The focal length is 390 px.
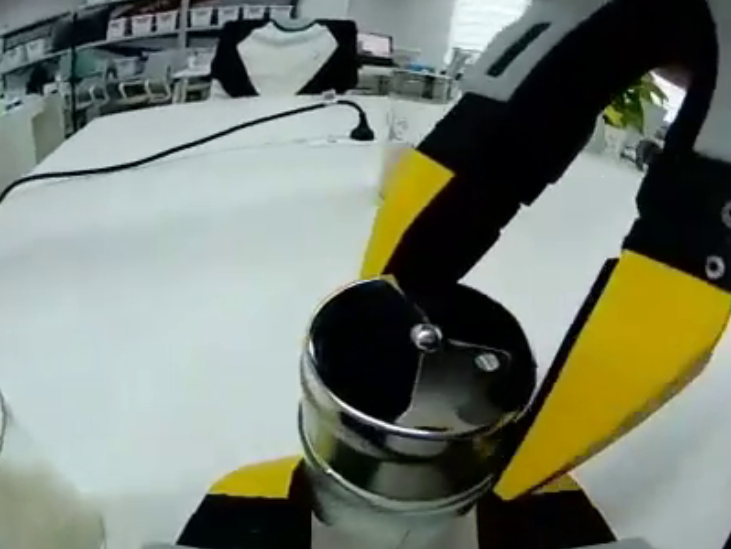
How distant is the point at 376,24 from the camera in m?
4.538

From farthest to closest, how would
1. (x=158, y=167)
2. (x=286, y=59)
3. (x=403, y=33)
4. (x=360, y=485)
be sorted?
(x=403, y=33) → (x=286, y=59) → (x=158, y=167) → (x=360, y=485)

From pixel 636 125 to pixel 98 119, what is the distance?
143.2 centimetres

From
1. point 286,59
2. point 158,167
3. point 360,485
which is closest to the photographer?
point 360,485

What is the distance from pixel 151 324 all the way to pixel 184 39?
197.52 inches

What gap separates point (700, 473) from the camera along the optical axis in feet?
0.380

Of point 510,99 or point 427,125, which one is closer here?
point 510,99

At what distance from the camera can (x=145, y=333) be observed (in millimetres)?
178

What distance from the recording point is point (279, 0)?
12.722 ft

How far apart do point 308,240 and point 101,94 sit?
468.3 cm

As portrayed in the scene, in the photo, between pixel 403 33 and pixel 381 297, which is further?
pixel 403 33

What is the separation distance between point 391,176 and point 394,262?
275 millimetres

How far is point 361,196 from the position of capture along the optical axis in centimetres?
35.5

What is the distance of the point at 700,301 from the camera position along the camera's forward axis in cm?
3.8

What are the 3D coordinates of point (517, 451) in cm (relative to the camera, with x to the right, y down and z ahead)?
(2.5, 2.9, 5.5)

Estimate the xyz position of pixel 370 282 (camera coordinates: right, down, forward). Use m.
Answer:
(0.001, 0.002, 0.083)

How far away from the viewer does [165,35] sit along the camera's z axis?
11.760 feet

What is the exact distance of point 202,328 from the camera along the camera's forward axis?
0.187 meters

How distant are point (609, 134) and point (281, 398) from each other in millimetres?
975

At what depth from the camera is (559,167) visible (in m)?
0.095

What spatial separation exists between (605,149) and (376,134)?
618 mm

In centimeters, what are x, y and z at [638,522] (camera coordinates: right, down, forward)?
(10.9, 10.1, 10.2)

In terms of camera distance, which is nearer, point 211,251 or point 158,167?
point 211,251
